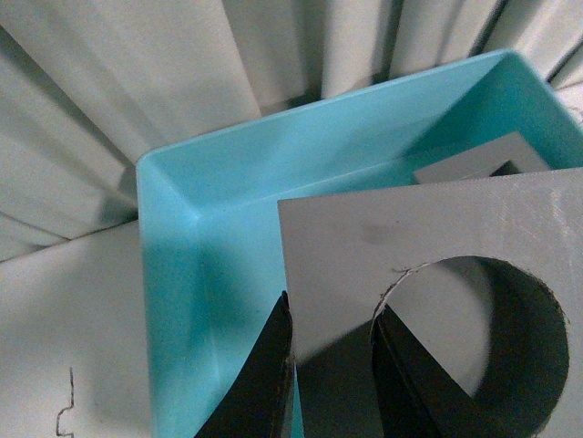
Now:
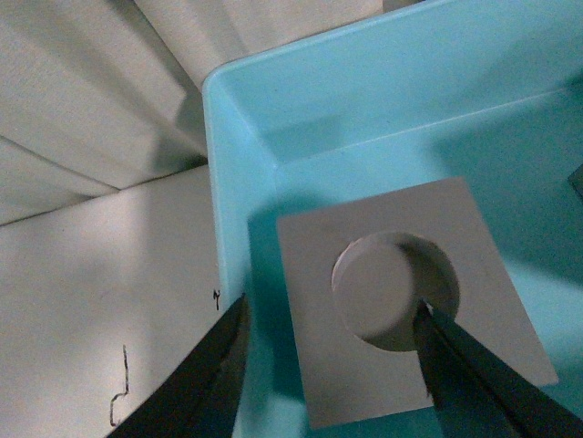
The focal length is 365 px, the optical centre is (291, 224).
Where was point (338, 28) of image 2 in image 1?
[229, 127]
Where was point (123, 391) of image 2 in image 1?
[69, 406]
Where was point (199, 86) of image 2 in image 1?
[134, 164]
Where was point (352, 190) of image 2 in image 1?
[255, 234]
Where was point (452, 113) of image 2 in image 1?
[326, 176]
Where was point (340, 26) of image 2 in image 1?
[231, 124]
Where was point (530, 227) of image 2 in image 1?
hidden
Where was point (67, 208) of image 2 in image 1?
[22, 257]
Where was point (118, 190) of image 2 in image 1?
[69, 240]
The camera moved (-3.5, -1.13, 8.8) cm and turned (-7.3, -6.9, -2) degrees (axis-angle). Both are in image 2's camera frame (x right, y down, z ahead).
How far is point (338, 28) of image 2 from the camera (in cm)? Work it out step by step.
In image 1: (229, 127)
Lens distortion: small
Corrected for the turn = (229, 127) rotated by (7.3, 6.9, 2) degrees = (276, 75)
Parallax in x = 276 - 338 = -62 px
Pixels from centre = 276 - 291 = -15 px
Depth = (focal length * move right - pixels from centre * move ahead) / parallax = (365 * (-3.5) - (-15) * 8.8) / (-62) = (-1277.5 - (-132)) / (-62) = -1145.5 / (-62) = 18.5 cm
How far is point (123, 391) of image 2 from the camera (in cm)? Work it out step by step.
In image 1: (69, 406)
Lens distortion: small
Corrected for the turn = (69, 406) rotated by (7.3, 6.9, 2) degrees = (130, 336)
Parallax in y = 336 - 391 = -55 px
Pixels from centre = 336 - 224 = 112 px
Depth = (focal length * move down - pixels from centre * move ahead) / parallax = (365 * (-1.13) - 112 * 8.8) / (-55) = (-412.45 - 985.6) / (-55) = -1398.05 / (-55) = 25.4 cm
